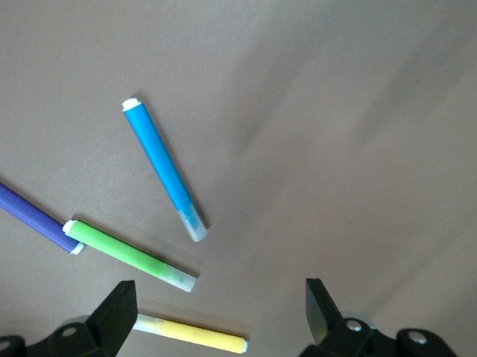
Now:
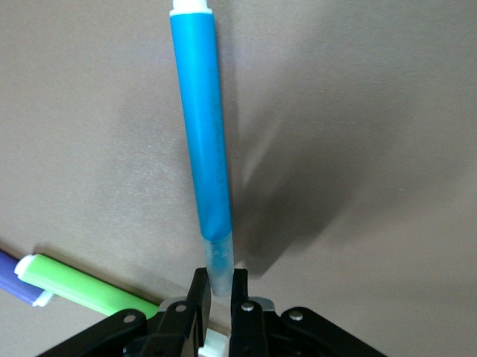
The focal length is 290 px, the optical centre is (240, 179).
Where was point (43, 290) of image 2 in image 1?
[79, 242]
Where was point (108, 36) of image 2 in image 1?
[139, 96]
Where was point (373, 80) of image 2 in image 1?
[276, 127]
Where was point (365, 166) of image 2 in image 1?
[275, 171]
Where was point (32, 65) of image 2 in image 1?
[93, 108]
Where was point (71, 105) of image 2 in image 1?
[112, 130]
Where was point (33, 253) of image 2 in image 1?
[72, 219]
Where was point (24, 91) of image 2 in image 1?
[85, 121]
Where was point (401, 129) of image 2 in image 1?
[292, 152]
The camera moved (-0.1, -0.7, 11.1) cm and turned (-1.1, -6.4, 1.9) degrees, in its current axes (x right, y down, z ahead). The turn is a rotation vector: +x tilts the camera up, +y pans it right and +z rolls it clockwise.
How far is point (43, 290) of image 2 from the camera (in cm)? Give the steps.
Match in image 1: (79, 242)
Lens distortion: small
Without the rotation = (79, 242) rotated by (1.1, 6.4, -1.9) degrees = (122, 238)
Parallax in x = 122 − 43 = 79 px
Pixels from centre = 122 − 240 = -118 px
Depth = (focal length × move right − pixels from centre × move ahead) / parallax = (290 × (-0.1) − (-118) × 11.1) / 79 = (-29 − (-1309.8)) / 79 = 1280.8 / 79 = 16.2 cm
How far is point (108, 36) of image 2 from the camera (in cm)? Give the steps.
Match in image 1: (139, 96)
Lens distortion: small
Without the rotation = (139, 96) rotated by (1.1, 6.4, -1.9) degrees = (171, 96)
Parallax in x = 171 − 108 = 63 px
Pixels from centre = 171 − 240 = -69 px
Depth = (focal length × move right − pixels from centre × move ahead) / parallax = (290 × (-0.1) − (-69) × 11.1) / 63 = (-29 − (-765.9)) / 63 = 736.9 / 63 = 11.7 cm
